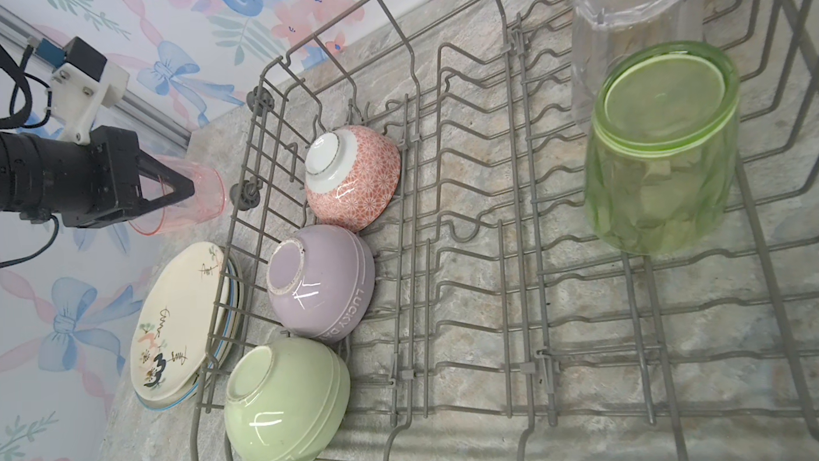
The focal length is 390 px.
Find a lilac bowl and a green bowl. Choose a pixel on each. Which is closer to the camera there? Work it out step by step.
Lilac bowl: at (321, 266), depth: about 34.8 cm
Green bowl: at (290, 380), depth: about 31.2 cm
Depths: 31.2 < 34.8
Closer: green bowl
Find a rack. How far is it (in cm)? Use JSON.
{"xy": [756, 378], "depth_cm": 21.9}
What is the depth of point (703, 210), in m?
0.22
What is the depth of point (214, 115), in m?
0.76
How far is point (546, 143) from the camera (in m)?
0.32
